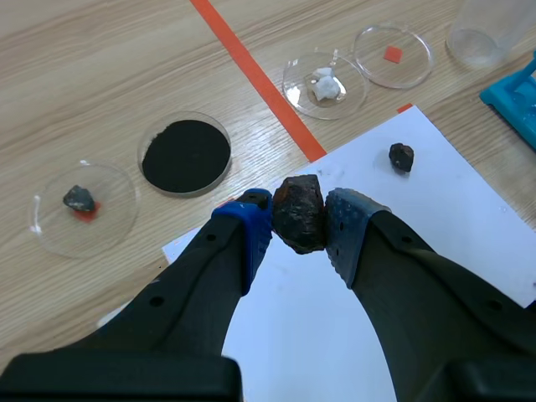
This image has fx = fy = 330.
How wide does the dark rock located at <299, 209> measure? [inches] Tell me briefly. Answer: Somewhere near 0.9 inches.
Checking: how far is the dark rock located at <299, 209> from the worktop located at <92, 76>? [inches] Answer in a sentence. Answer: The distance is about 12.9 inches.
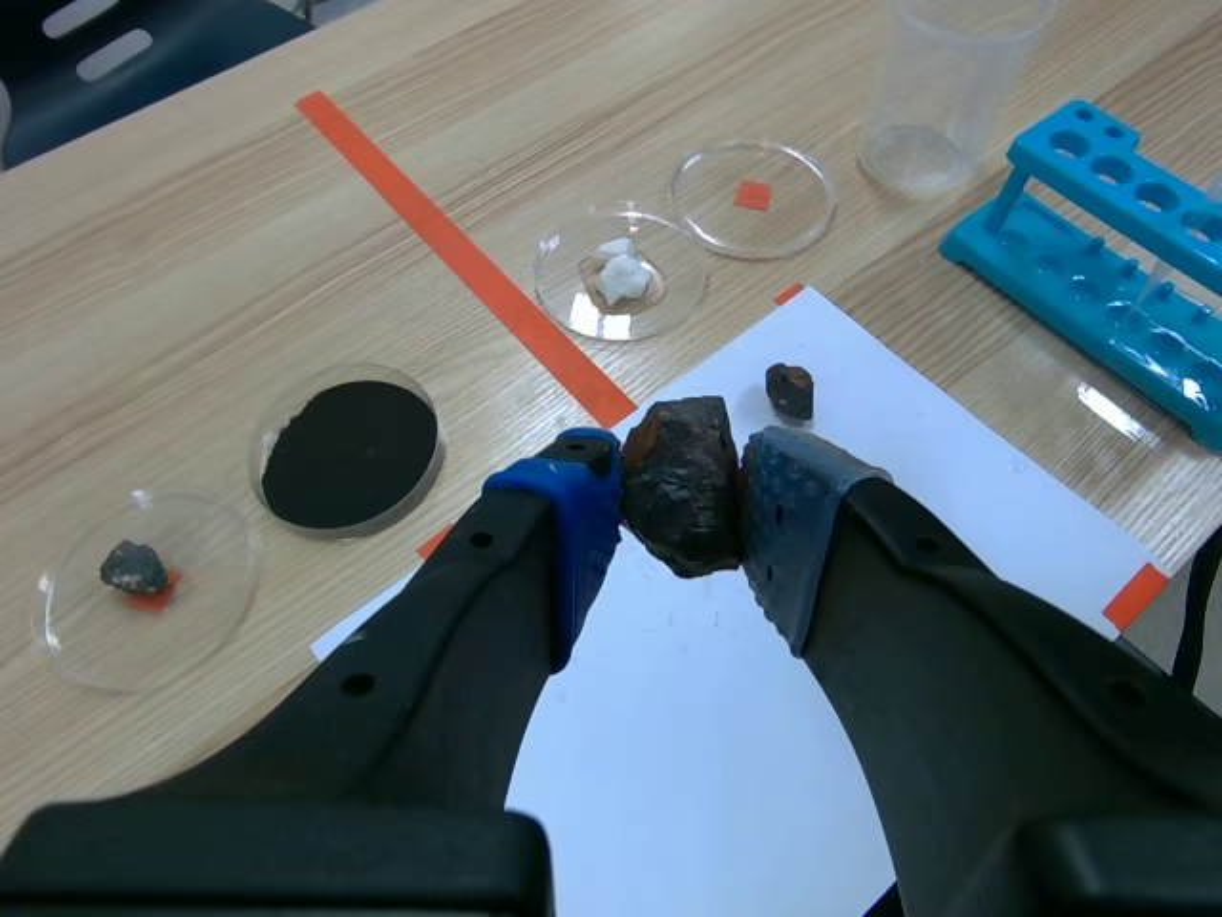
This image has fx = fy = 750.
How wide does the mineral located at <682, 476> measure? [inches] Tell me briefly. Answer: Somewhere near 0.9 inches.
